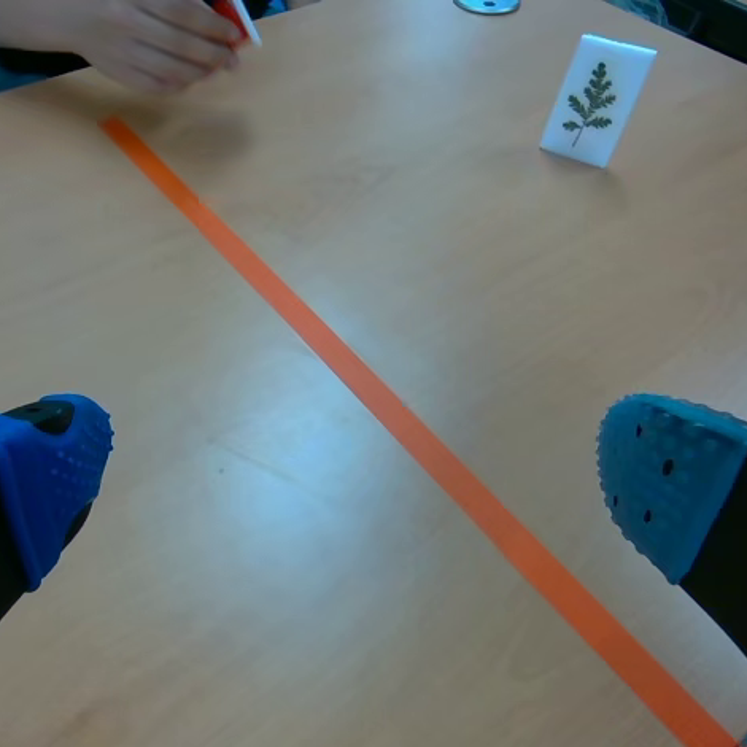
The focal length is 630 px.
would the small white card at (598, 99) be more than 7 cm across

no

